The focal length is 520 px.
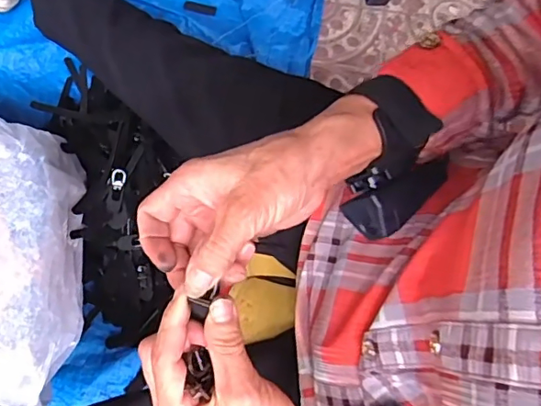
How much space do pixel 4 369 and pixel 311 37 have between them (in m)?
0.719

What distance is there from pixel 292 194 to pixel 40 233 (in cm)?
33.3

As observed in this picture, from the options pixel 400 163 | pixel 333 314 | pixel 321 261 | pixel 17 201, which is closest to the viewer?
pixel 400 163

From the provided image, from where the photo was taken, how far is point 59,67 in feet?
2.605

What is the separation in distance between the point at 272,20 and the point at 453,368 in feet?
2.419

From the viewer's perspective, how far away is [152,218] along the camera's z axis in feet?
1.027

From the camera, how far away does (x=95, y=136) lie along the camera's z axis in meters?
0.661

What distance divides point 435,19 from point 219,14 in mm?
392

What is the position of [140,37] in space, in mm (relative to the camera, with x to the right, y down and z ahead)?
(-157, -199, 591)

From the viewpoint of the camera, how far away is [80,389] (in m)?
0.715

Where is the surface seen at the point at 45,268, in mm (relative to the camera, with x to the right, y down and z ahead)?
(-237, 70, 509)

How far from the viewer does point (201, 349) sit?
1.004ft

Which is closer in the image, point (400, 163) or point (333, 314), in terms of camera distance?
point (400, 163)

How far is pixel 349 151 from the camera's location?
0.321 m

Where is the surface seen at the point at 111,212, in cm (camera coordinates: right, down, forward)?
(-20.4, 1.2, 63.1)

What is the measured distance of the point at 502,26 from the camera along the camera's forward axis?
352mm

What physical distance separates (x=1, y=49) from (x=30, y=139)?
1.161 ft

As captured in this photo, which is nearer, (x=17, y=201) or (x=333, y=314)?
(x=333, y=314)

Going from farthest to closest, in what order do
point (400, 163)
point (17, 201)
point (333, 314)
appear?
point (17, 201)
point (333, 314)
point (400, 163)

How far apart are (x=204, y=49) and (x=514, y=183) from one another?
1.350ft

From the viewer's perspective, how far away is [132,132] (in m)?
0.660

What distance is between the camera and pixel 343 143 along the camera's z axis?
1.045ft
